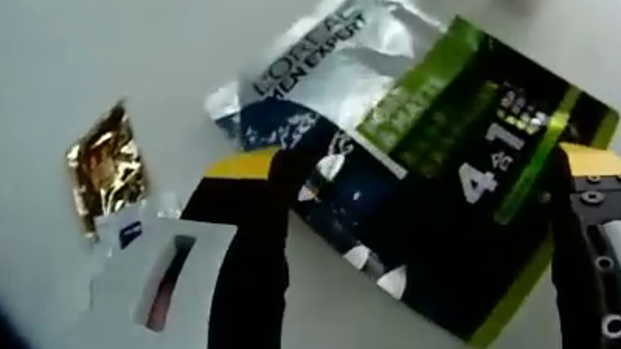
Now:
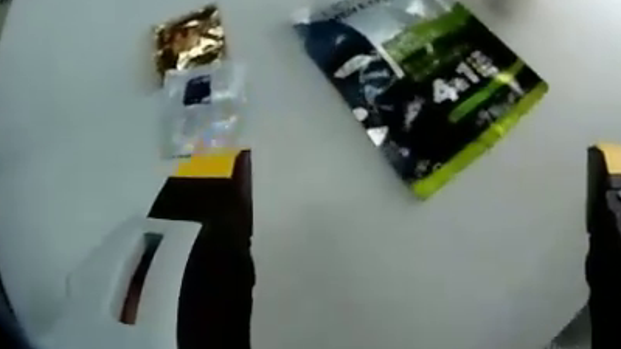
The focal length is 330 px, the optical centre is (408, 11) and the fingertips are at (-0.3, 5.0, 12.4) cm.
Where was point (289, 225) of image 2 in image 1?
out of view
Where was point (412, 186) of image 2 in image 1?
[467, 338]
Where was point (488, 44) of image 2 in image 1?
[520, 74]
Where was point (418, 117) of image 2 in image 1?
[446, 235]
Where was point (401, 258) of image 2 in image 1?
out of view
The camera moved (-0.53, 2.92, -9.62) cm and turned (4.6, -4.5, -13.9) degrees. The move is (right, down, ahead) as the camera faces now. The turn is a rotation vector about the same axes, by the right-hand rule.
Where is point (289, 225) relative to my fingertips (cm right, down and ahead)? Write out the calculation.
Same point in image 1: out of view, so can't triangulate
Depth ≈ 13.5 cm
Right of the camera ≈ -6.1 cm
Down from the camera ≈ 11.0 cm
From the fingertips = (right, down, depth) - fingertips = (-6.1, 11.0, 13.5) - (-0.3, 5.0, 12.4) = (-5.8, 6.0, 1.1) cm
Between the fingers? no
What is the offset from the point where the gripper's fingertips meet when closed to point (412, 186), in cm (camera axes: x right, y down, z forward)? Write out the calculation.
Same point in image 1: (467, 338)
Lens distortion: too large to triangulate
Depth ≈ 15.8 cm
Right of the camera ≈ 0.2 cm
Down from the camera ≈ 9.3 cm
From the fingertips = (right, down, depth) - fingertips = (0.2, 9.3, 15.8) - (-0.3, 5.0, 12.4) = (0.5, 4.3, 3.4) cm
Between the fingers? no
